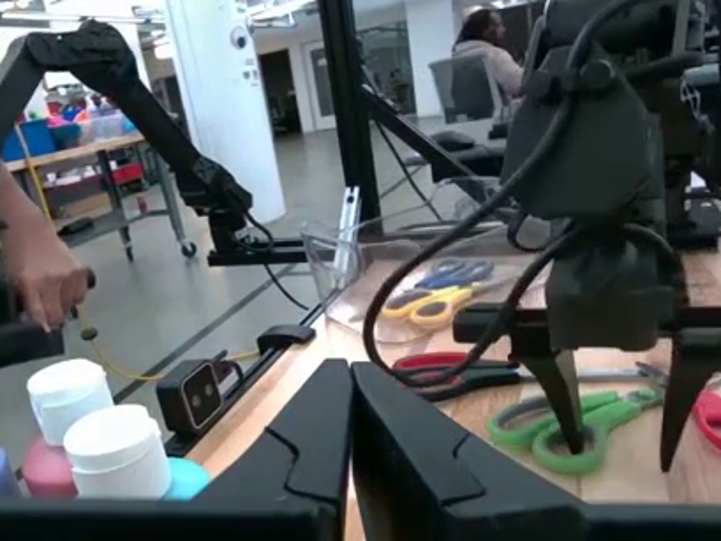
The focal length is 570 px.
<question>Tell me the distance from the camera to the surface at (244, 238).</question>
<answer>The surface at (244, 238) sits about 94.4 centimeters away.</answer>
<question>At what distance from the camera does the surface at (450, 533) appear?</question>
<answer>Roughly 5.5 centimeters.</answer>
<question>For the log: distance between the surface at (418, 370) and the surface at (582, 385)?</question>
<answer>It's about 12.8 centimeters.</answer>
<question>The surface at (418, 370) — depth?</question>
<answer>About 50.3 centimeters from the camera.</answer>
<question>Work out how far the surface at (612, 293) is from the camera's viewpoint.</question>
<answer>Its depth is about 28.6 centimeters.</answer>
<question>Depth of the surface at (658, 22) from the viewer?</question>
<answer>Approximately 31.5 centimeters.</answer>
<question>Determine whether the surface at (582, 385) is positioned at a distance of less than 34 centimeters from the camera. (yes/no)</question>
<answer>No</answer>
